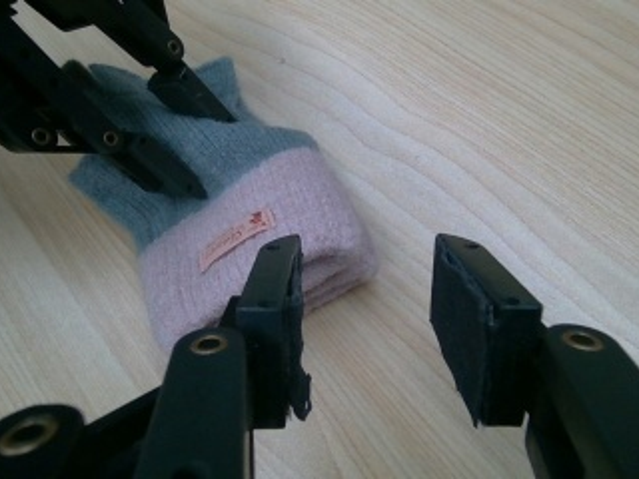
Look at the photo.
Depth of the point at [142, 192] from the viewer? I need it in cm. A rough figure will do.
19 cm.
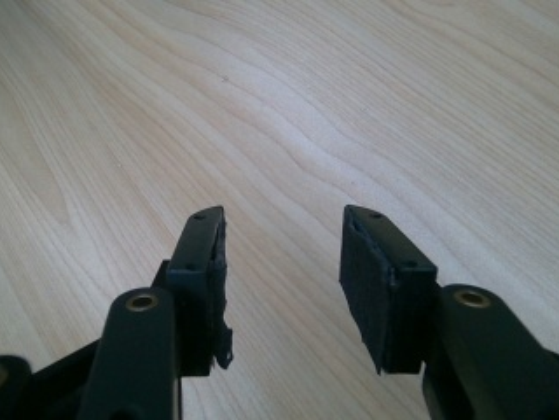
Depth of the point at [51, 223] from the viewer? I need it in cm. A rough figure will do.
18 cm.
